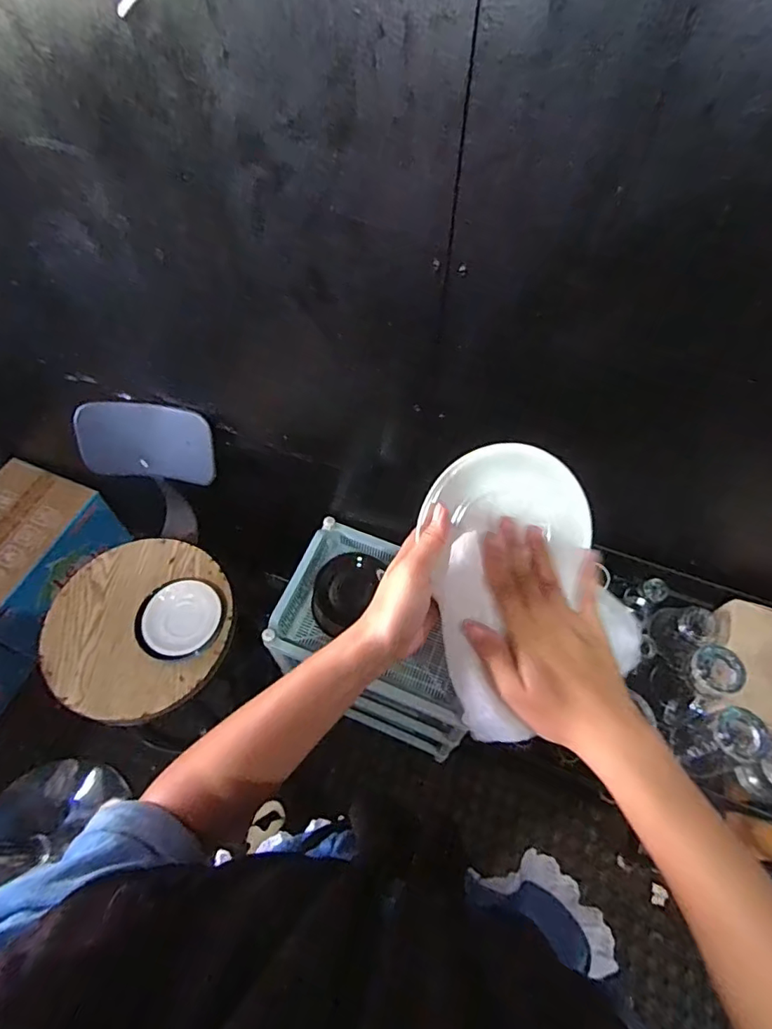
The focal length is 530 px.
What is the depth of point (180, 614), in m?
0.932
